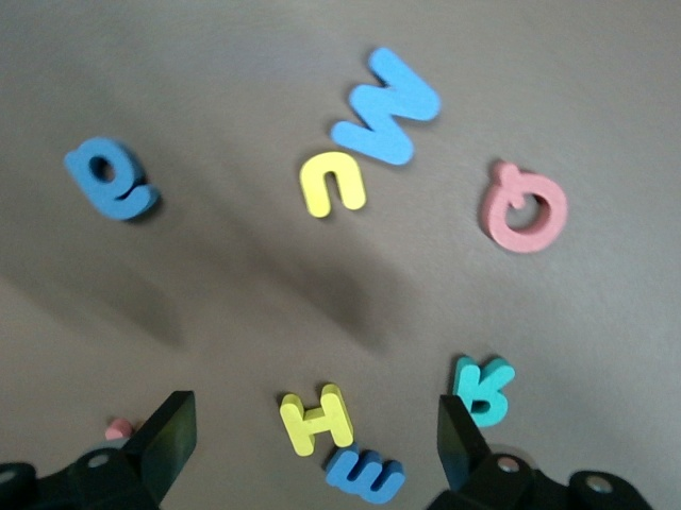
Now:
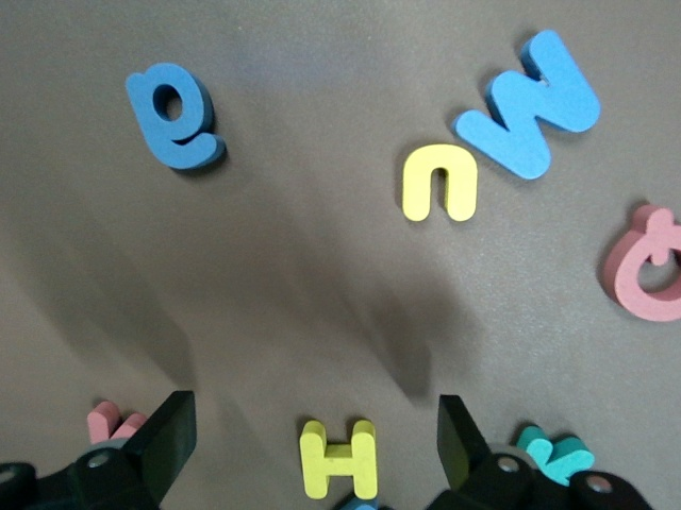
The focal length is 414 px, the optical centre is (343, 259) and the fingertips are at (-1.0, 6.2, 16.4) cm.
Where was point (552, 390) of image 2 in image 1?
[472, 324]
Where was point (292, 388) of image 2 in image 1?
[264, 371]
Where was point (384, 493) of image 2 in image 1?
[360, 438]
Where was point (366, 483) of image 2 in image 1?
[342, 434]
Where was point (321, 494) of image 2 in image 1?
[309, 451]
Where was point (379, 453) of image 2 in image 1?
[348, 407]
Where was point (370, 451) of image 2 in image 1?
[338, 406]
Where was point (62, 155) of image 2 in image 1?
[28, 229]
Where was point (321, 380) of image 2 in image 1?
[286, 359]
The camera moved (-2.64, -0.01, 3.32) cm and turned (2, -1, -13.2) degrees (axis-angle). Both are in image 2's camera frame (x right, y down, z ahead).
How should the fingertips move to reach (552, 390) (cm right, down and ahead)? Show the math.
Same point in image 1: (472, 324)
Lens distortion: small
With the camera's turn undone = (472, 324) rotated by (-2, 1, 13.2) degrees = (461, 368)
Parallax in x = 461 − 552 = -91 px
Pixels from centre = 461 − 343 = 118 px
Depth = (focal length × move right − pixels from centre × move ahead) ÷ parallax = (414 × (-2.64) − 118 × 3.32) ÷ (-91) = (-1092.96 − 391.76) ÷ (-91) = -1484.72 ÷ (-91) = 16.3 cm
Right of the camera = (x − centre x) × depth ÷ focal length = (552 − 343) × 16.3 ÷ 414 = 8.2 cm
Down from the camera = (y − centre y) × depth ÷ focal length = (390 − 259) × 16.3 ÷ 414 = 5.2 cm
Offset = (right, down, depth) − fingertips = (8.2, 5.2, 16.3) − (-1.0, 6.2, 16.4) = (9.2, -1.0, -0.1) cm
Between the fingers? no
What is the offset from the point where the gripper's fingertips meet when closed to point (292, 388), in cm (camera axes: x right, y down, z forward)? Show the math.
Same point in image 1: (264, 371)
Lens distortion: small
With the camera's turn undone = (264, 371) rotated by (-2, 1, 13.2) degrees = (245, 366)
Parallax in x = 245 − 292 = -47 px
Pixels from centre = 245 − 343 = -98 px
Depth = (focal length × move right − pixels from centre × move ahead) ÷ parallax = (414 × (-2.64) − (-98) × 3.32) ÷ (-47) = (-1092.96 − (-325.36)) ÷ (-47) = -767.6 ÷ (-47) = 16.3 cm
Right of the camera = (x − centre x) × depth ÷ focal length = (292 − 343) × 16.3 ÷ 414 = -2.0 cm
Down from the camera = (y − centre y) × depth ÷ focal length = (388 − 259) × 16.3 ÷ 414 = 5.1 cm
Offset = (right, down, depth) − fingertips = (-2.0, 5.1, 16.3) − (-1.0, 6.2, 16.4) = (-1.0, -1.1, -0.1) cm
Between the fingers? maybe
